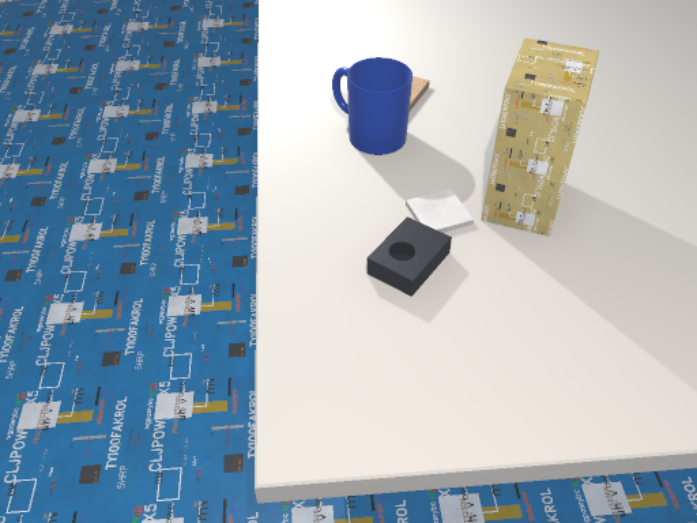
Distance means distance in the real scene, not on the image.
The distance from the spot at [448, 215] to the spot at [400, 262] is 0.102 m.
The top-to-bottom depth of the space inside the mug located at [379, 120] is 0.079 m.
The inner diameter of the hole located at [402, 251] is 0.027 m.
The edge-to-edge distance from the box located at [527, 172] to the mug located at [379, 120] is 0.115 m.
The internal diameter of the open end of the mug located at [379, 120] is 0.072 m.
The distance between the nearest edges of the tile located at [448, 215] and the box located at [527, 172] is 0.011 m.
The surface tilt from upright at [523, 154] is 0°.
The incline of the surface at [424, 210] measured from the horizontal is 1°.
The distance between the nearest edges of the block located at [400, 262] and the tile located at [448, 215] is 0.006 m.
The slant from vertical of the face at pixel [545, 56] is 90°.
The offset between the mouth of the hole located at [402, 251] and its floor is 0.017 m.
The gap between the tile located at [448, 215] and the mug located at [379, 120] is 0.091 m.
